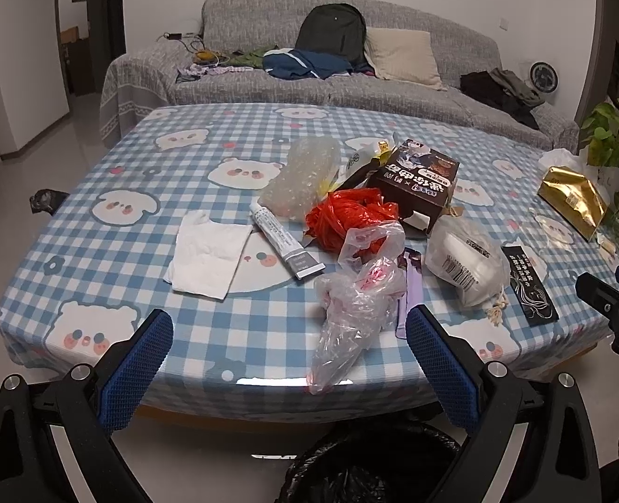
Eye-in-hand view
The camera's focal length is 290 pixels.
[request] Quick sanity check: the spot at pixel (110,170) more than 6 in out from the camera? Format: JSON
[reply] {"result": true}
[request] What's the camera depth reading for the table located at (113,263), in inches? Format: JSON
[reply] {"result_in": 9.5}
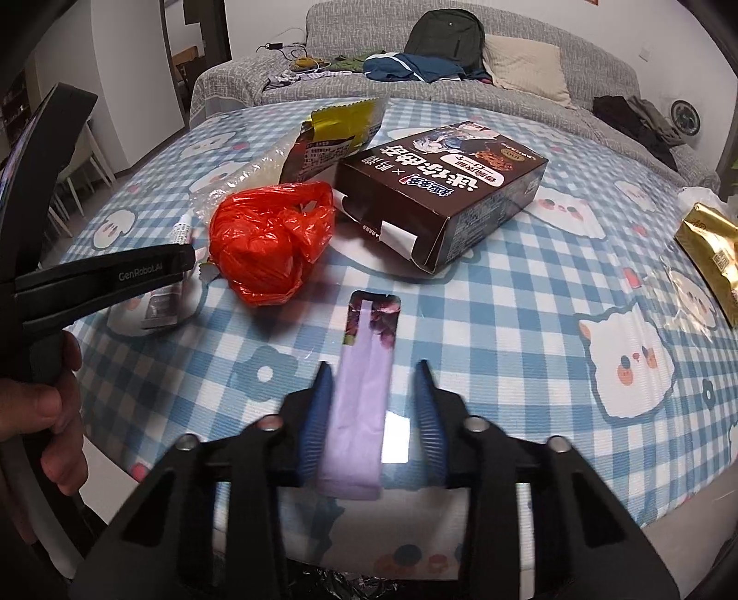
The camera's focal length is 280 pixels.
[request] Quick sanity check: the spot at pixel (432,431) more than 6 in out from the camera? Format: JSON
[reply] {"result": false}
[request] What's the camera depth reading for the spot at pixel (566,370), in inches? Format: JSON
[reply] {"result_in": 5.0}
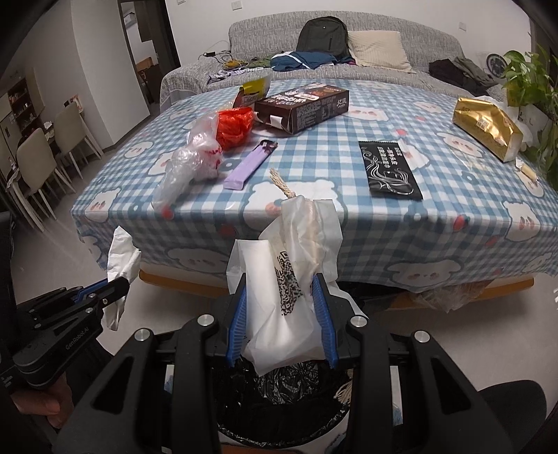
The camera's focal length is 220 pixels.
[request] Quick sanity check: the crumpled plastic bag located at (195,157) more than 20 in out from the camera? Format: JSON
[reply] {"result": false}
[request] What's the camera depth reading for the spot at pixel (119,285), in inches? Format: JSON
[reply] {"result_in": 5.8}
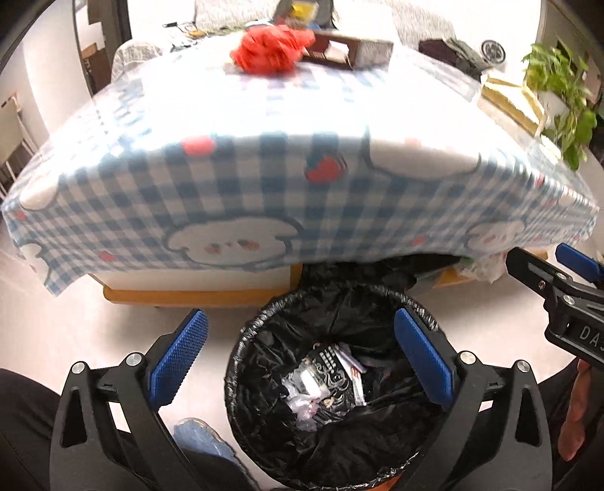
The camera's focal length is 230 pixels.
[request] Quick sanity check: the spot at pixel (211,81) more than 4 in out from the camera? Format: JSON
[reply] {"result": true}
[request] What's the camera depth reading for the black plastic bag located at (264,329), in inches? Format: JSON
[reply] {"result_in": 10.4}
